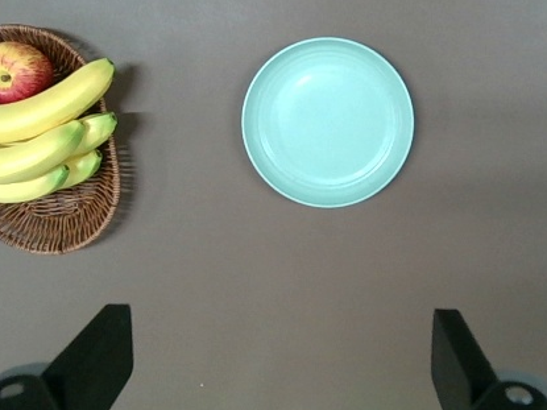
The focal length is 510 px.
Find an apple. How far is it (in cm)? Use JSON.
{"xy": [11, 73], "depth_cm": 54.8}
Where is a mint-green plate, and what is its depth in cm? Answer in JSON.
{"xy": [327, 116], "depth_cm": 60.9}
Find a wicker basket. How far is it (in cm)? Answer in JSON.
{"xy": [54, 224], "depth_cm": 64.1}
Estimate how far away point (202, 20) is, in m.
0.60
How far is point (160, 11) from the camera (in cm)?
60.0
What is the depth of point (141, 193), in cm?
64.1
